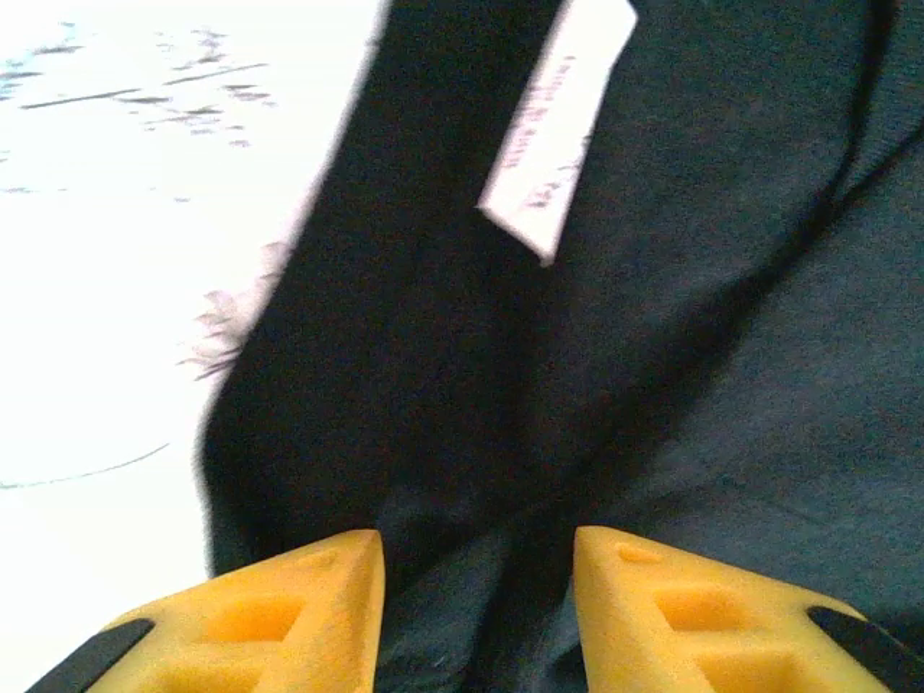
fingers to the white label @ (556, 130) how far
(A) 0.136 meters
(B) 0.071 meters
(B)
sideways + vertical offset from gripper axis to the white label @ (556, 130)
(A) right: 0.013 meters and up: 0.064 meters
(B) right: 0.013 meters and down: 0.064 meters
(A)
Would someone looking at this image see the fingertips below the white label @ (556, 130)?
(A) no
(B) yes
(B)
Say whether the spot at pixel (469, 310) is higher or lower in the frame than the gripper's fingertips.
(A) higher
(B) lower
(A)
